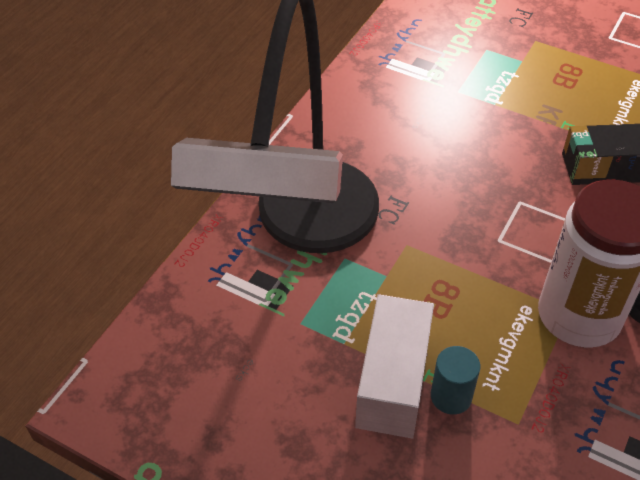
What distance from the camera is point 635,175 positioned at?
0.892 m

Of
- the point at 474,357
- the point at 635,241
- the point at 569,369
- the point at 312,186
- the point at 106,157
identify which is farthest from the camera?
the point at 106,157

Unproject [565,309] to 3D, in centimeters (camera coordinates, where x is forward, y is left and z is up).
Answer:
(74.3, -20.7, -5.9)

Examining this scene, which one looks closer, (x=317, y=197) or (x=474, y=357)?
(x=317, y=197)

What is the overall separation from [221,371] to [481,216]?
0.302 metres

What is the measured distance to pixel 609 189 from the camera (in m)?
0.700

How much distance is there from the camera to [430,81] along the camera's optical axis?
1.002m

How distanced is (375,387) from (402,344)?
0.046 meters

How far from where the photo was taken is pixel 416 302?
741 mm

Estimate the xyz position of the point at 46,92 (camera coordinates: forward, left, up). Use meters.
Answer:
(2.373, 0.737, 0.398)

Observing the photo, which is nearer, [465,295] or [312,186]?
[312,186]

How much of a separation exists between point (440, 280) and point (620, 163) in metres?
0.225

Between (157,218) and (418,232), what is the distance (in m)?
1.318

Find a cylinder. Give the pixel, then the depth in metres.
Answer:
(455, 379), 0.696 metres

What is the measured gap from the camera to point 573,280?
71.5cm

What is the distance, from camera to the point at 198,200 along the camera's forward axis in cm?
212.2

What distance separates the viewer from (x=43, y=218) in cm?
208.7

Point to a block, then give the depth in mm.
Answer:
[394,366], 702 mm

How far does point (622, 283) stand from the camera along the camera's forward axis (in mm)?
697
